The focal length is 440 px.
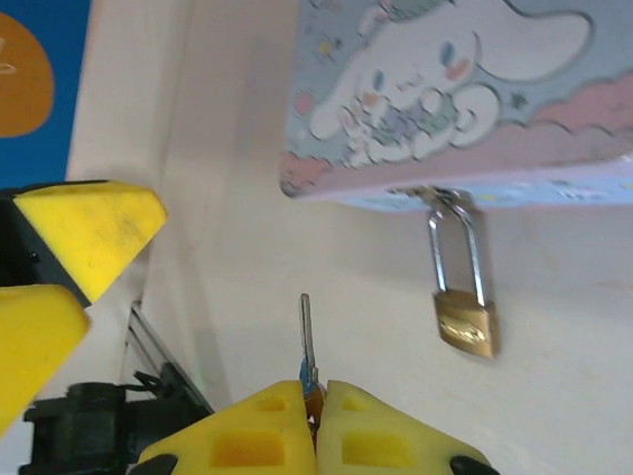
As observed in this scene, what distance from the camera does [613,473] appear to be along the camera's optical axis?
16.2 cm

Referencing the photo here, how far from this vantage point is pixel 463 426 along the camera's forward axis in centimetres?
21.4

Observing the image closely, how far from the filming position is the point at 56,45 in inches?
24.16

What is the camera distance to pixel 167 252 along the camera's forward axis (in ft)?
2.06

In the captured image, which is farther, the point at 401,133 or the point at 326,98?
the point at 326,98

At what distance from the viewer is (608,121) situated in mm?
111

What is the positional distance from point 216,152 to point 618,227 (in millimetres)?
429

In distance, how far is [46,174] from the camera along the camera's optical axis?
2.076 ft

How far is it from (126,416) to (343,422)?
1.401ft

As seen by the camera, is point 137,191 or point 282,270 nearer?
point 137,191

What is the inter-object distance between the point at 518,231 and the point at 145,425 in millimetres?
395

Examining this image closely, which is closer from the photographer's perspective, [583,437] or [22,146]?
[583,437]

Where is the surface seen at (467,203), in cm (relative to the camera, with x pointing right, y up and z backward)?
(6.3, 1.4, -18.5)

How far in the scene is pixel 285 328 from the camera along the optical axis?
13.92 inches

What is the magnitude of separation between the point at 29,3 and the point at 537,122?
0.70 meters

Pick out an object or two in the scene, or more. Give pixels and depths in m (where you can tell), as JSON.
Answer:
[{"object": "key", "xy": [306, 336]}, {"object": "padlock", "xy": [465, 323], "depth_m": 0.199}]

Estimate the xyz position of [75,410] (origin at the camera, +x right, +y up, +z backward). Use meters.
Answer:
(-0.218, -0.157, -0.387)

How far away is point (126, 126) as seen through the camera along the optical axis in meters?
0.68
